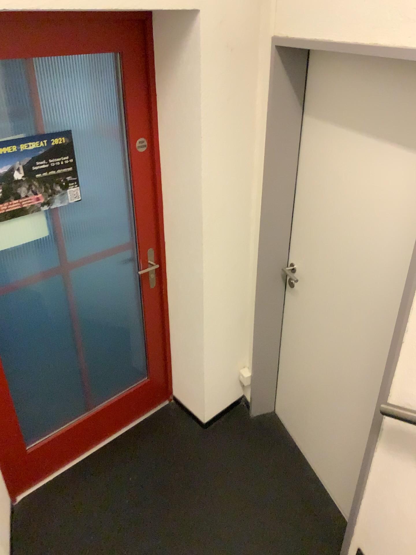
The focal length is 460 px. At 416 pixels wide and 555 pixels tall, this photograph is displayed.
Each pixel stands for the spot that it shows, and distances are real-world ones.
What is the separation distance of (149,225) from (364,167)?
108cm

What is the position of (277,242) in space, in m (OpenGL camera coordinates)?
(0.34, 0.14, -2.23)

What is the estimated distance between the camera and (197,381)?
2.53 metres

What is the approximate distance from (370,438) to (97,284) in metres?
1.36

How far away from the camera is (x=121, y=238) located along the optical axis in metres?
2.23

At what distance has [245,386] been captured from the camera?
2.77 metres

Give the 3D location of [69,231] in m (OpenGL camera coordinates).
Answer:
(-0.60, 0.17, -2.02)

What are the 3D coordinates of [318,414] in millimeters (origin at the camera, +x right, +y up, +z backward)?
(546, -698, -2256)

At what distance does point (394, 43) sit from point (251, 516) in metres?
2.05

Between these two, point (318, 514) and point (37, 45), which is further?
point (318, 514)

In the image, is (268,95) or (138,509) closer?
(268,95)

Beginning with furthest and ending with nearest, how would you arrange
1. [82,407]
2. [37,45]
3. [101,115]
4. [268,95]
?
[82,407]
[101,115]
[268,95]
[37,45]

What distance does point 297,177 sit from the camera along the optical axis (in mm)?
2078

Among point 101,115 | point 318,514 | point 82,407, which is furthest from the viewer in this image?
point 82,407

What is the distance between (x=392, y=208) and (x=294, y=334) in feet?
3.31

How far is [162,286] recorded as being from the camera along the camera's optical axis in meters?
2.41

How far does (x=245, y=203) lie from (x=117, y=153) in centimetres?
64

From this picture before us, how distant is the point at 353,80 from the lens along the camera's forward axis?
1.60 metres

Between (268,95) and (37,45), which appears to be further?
(268,95)

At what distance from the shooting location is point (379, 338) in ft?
5.56

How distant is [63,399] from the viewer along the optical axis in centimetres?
236

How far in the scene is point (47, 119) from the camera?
179cm

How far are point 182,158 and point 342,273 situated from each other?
832mm
